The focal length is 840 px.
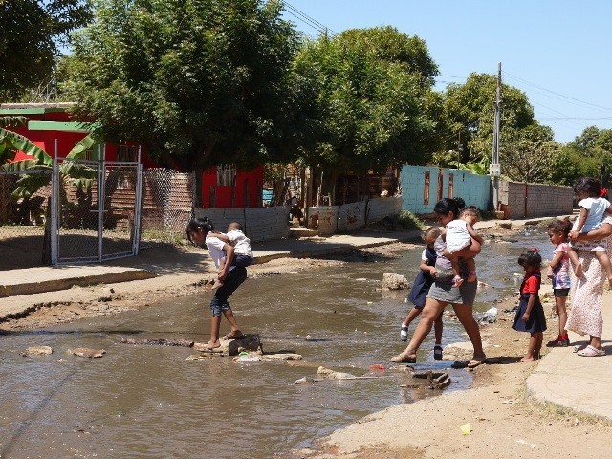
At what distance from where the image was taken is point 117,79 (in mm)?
21422

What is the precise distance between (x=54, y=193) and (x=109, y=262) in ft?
7.80

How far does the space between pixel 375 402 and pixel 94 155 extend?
19758 mm

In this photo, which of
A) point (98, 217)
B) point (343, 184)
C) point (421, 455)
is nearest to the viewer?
point (421, 455)

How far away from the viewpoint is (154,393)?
805 centimetres

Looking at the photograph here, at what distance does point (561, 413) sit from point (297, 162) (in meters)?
22.2

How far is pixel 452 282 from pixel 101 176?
11.1 m

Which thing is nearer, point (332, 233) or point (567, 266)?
point (567, 266)

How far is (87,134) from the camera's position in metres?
25.4

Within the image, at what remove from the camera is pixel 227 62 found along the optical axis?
68.4ft

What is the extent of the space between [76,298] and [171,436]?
7.44 meters

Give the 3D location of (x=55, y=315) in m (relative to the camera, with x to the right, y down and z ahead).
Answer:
(-3.71, 1.27, 12.51)

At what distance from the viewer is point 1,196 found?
2252 cm

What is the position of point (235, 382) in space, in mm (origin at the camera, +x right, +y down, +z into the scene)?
(-715, 1552, 8578)

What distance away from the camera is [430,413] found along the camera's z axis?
23.1ft

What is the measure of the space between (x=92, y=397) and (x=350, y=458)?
116 inches

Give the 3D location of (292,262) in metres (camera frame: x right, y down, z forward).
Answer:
(-0.35, 0.83, 21.31)

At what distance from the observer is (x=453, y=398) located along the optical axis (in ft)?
24.9

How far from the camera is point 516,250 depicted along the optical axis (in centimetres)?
2862

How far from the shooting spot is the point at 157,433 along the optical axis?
6.76 meters

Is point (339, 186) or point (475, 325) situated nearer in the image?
point (475, 325)

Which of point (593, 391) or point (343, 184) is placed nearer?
point (593, 391)

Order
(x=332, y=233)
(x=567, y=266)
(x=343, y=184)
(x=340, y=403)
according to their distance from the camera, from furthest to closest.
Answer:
(x=343, y=184), (x=332, y=233), (x=567, y=266), (x=340, y=403)
